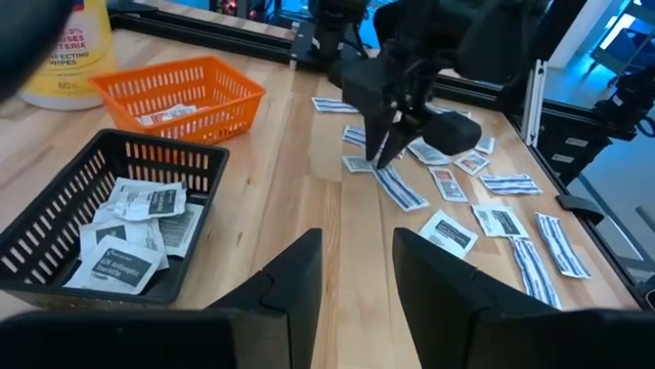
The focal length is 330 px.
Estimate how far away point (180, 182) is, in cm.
31.7
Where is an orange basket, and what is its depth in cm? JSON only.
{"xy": [197, 81], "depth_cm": 43.6}
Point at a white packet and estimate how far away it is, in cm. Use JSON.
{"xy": [117, 270], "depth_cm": 24.5}
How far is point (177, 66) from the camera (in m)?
0.409
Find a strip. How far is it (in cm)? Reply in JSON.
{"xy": [571, 268], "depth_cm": 36.0}
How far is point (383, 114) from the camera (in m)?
0.328
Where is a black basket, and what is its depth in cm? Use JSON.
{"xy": [121, 154], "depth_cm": 30.2}
